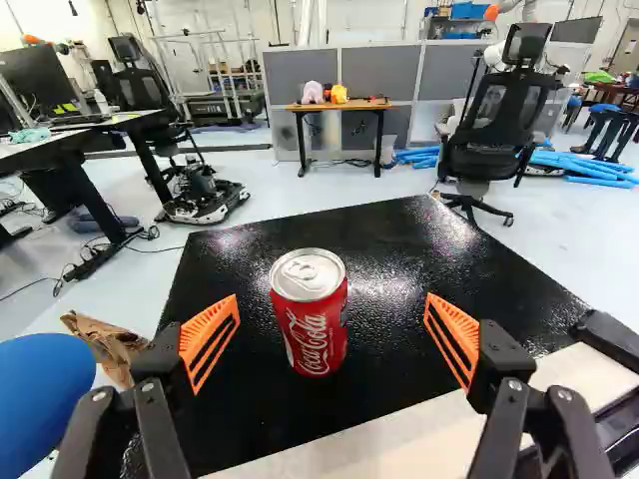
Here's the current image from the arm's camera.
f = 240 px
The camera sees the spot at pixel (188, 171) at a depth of 1.88 metres.
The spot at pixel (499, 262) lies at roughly 0.32 metres from the camera.
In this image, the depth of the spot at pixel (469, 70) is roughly 2.45 metres.
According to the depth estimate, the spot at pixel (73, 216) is 2.22 metres from the camera.
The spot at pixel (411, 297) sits 0.28 metres from the camera.
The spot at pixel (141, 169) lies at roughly 3.16 metres from the camera.
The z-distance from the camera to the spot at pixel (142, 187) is 2.67 metres.
